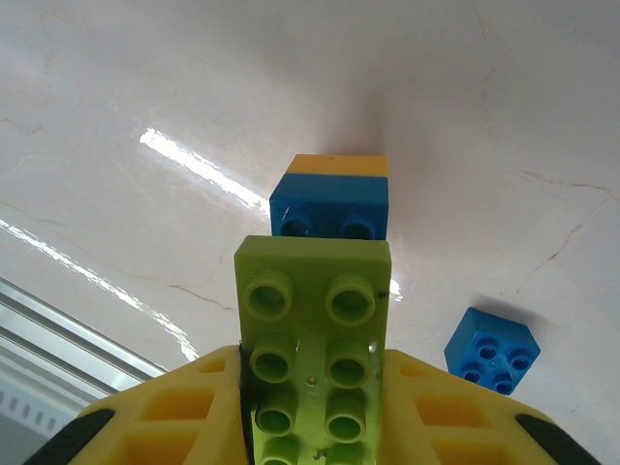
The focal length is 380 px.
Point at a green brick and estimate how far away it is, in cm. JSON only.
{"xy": [313, 295], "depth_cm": 7.6}
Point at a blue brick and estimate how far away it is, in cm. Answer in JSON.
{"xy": [491, 349], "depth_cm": 17.8}
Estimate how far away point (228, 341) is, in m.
0.229
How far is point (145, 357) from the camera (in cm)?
24.6
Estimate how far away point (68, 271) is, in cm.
22.8
